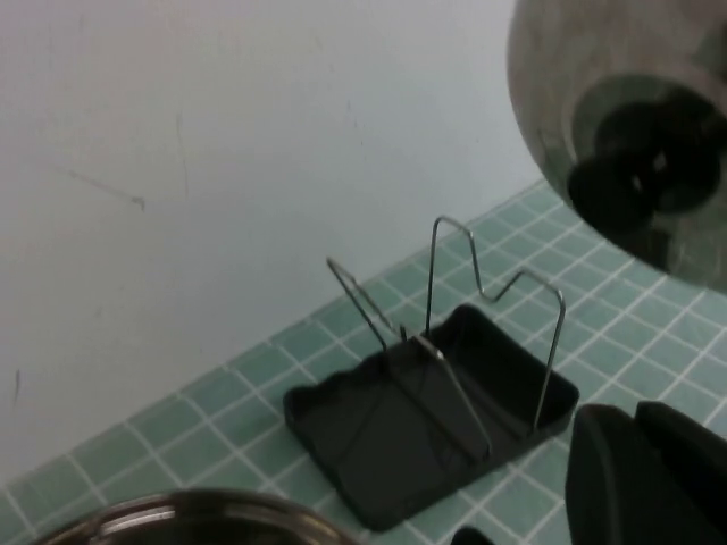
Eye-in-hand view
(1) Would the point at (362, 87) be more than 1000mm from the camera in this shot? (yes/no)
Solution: No.
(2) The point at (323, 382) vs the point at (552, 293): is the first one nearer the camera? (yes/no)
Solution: Yes.
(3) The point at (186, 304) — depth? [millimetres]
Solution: I'd say 560mm.
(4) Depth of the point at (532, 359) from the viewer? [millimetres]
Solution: Around 598mm.
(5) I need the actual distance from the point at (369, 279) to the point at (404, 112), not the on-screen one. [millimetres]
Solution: It comes to 183mm.
